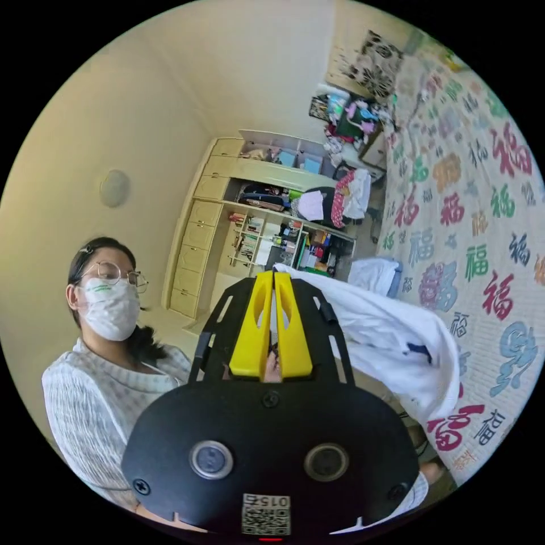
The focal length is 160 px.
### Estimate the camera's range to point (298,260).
approx. 201.4 centimeters

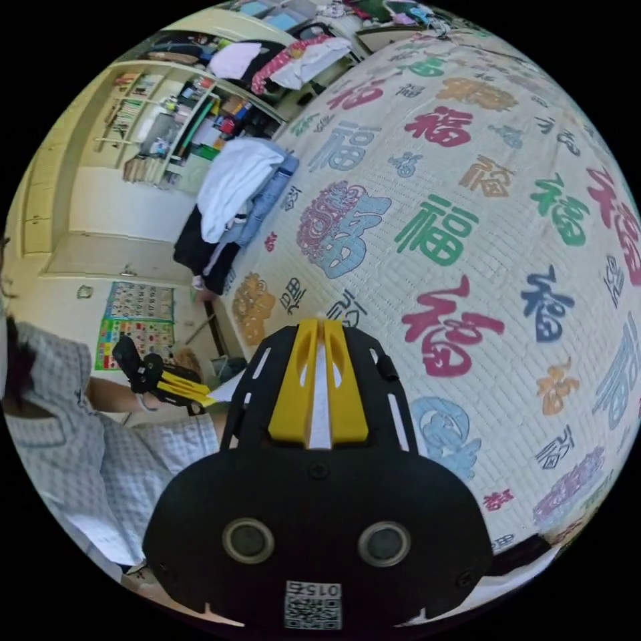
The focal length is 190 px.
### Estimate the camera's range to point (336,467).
approx. 4.5 centimeters

